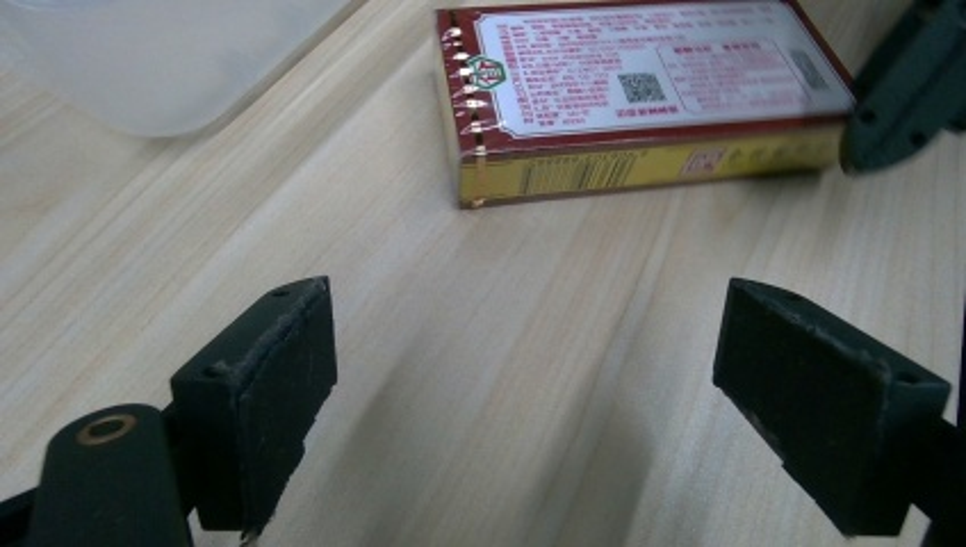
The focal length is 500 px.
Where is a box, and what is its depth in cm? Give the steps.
Pixel: (616, 96)
Opposite edges: (446, 109), (840, 65)
Size in pixels = √((840 - 446)² + (109 - 65)²) = 396 px
Real size ≈ 11.8 cm
Depth = focal length × real size / size in pixels = 500 × 11.8 / 396 = 14.9 cm
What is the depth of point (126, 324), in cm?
12.5
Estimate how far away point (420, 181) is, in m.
0.15
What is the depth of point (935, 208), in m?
0.16
